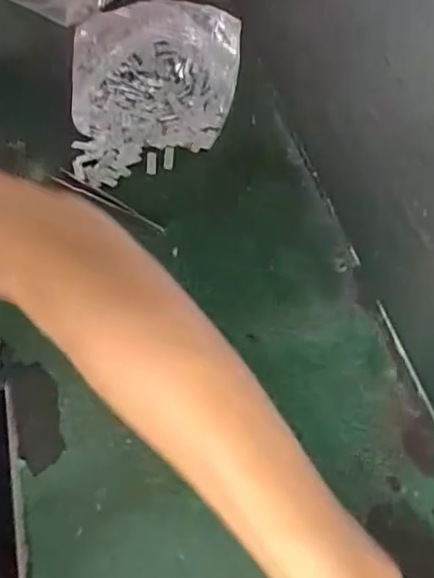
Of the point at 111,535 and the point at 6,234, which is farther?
the point at 111,535

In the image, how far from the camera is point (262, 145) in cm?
53.4

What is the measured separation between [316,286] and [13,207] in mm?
258

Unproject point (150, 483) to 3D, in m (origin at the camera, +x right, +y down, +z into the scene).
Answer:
(-0.043, 0.125, 0.372)

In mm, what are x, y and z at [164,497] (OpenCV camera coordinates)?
(-33, 133, 369)

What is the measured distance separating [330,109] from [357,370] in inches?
27.94

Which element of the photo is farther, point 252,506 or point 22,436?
point 22,436

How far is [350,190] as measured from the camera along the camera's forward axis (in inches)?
30.12

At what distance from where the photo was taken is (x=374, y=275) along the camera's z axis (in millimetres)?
505

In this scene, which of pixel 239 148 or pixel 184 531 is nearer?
pixel 184 531

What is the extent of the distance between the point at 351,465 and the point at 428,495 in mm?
50

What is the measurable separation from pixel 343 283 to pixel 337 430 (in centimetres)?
11.7

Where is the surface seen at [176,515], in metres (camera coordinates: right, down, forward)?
(-0.026, 0.143, 0.365)

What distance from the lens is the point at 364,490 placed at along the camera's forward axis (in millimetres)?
384

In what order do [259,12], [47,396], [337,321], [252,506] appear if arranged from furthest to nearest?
[259,12], [337,321], [47,396], [252,506]

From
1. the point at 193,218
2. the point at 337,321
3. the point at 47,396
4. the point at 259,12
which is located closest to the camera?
the point at 47,396

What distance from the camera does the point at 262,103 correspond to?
576mm

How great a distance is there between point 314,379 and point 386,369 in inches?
2.06

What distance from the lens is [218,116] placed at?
1.791 feet

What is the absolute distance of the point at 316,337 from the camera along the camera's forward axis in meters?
0.439

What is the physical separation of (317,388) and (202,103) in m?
0.306

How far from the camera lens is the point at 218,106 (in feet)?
1.813

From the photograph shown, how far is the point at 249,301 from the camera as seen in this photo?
455mm
